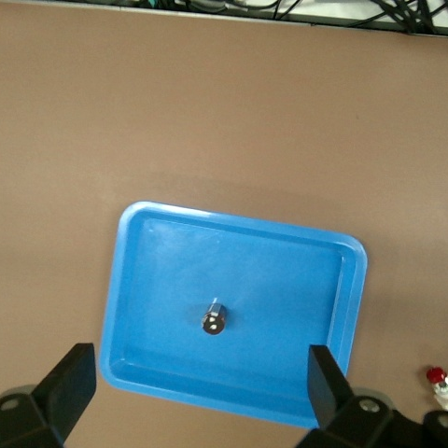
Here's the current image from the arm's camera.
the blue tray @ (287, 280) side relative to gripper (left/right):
Right.
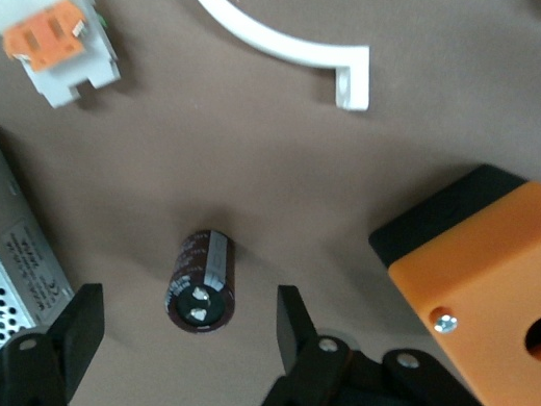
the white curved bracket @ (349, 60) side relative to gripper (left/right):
Right.
